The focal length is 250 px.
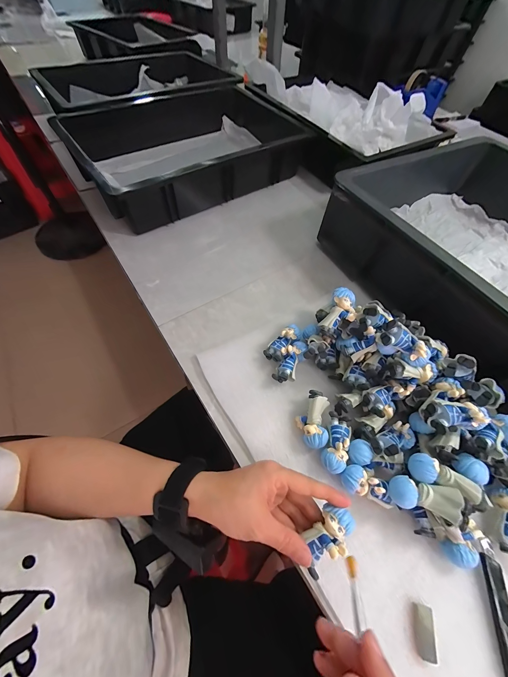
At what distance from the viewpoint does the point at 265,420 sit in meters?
0.310

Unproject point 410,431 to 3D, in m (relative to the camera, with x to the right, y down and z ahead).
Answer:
(0.178, 0.106, 0.284)

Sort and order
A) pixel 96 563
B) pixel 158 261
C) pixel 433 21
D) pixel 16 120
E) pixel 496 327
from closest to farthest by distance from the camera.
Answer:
pixel 96 563 < pixel 496 327 < pixel 158 261 < pixel 433 21 < pixel 16 120

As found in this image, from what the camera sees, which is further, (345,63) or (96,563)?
(345,63)

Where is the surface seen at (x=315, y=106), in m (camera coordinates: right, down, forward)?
(0.155, -0.582, 0.626)

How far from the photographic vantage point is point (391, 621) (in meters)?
0.224

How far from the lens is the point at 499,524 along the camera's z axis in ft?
0.836

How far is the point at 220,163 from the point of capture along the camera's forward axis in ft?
1.481

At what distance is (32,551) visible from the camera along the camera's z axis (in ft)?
0.580

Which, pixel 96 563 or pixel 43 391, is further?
pixel 43 391

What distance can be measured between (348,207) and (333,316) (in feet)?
0.670

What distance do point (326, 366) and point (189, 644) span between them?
1.320 feet

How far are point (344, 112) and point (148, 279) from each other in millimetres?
539

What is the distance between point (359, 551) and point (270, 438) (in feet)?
0.445

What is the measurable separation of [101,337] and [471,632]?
1.865m

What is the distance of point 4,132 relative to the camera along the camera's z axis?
1.378 metres

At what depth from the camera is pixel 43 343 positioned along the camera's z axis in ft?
5.139

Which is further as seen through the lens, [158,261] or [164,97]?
[164,97]

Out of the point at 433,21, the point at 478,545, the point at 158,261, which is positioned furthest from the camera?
the point at 433,21

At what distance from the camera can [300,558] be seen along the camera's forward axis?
8.40 inches

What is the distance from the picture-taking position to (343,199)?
39.1 cm

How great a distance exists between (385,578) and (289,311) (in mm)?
320

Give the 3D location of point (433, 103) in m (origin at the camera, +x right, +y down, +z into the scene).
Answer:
(0.538, -0.705, 0.748)
